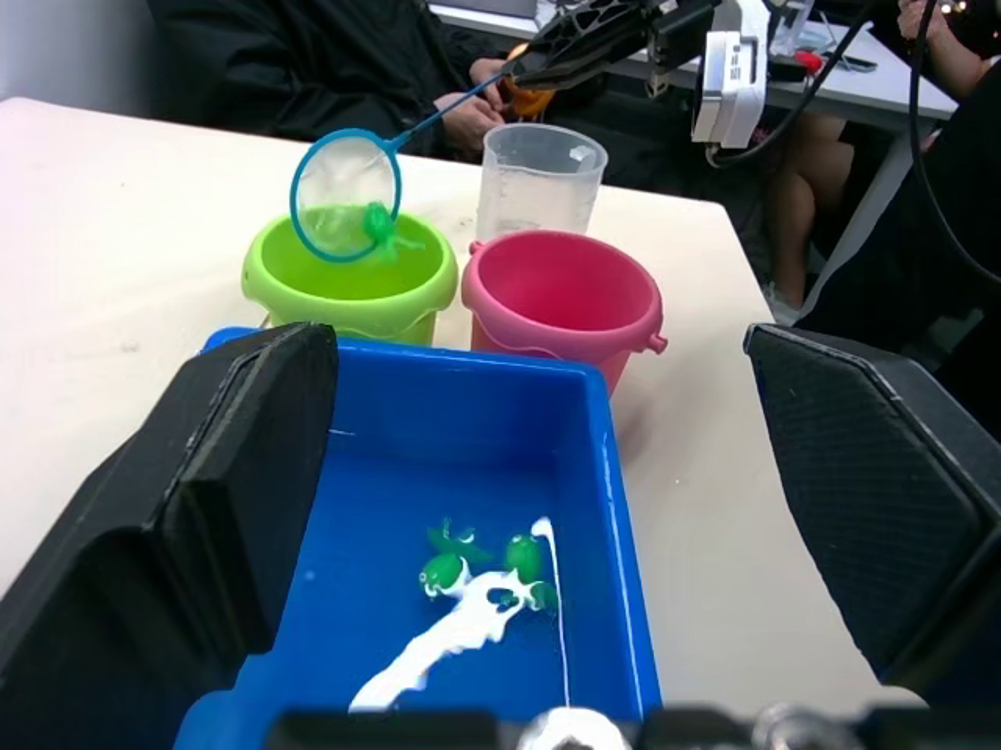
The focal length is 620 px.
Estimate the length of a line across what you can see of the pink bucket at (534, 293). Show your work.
Actual span ≈ 11.1 cm
Endpoints: (464, 272), (657, 332)
Apparent span = sqrt((657 - 464)^2 + (332 - 272)^2) = 202 px
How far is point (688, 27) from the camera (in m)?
0.336
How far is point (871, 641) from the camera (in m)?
0.070
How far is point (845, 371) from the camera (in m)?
0.074
